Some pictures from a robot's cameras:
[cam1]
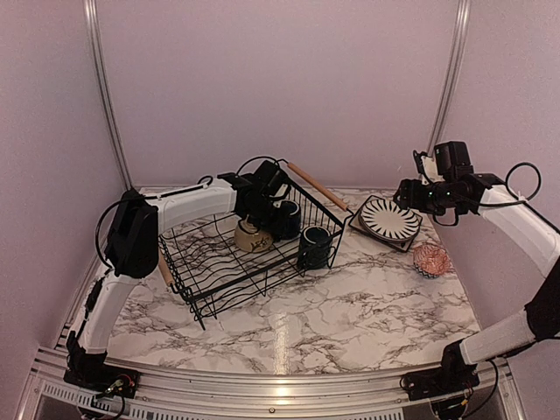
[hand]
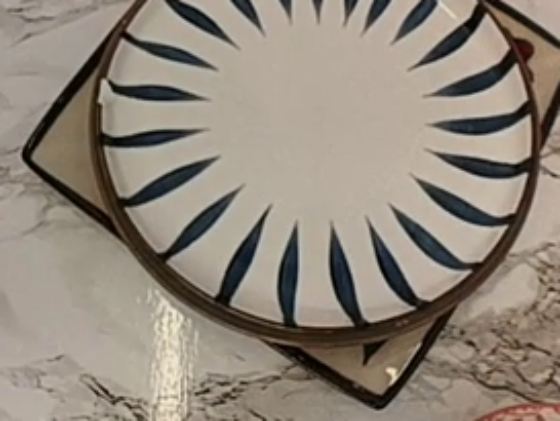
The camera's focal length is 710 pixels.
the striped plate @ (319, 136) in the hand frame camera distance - 32.3 cm
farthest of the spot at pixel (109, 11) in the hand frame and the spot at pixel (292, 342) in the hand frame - the spot at pixel (109, 11) in the hand frame
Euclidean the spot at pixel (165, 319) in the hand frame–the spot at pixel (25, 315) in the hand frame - 6.9 cm
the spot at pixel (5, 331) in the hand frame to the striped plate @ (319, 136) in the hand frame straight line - 17.6 cm
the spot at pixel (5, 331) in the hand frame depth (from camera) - 32.2 cm
